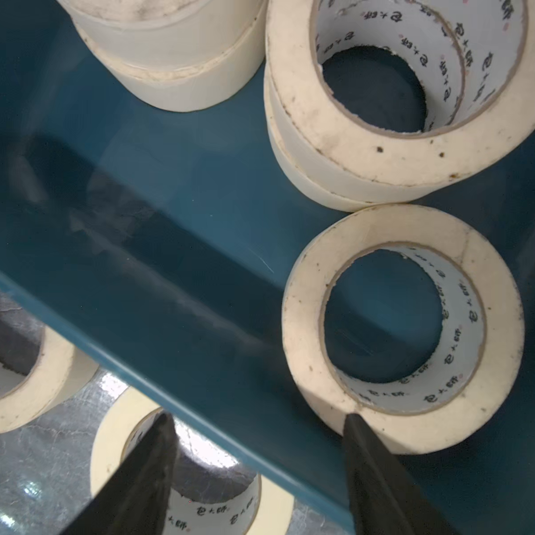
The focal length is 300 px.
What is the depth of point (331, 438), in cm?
16.4
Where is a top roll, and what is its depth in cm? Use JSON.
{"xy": [487, 54], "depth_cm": 12.8}
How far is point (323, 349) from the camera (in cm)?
15.5
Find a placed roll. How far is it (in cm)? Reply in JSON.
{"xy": [422, 411], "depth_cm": 15.3}
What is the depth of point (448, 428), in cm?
15.2
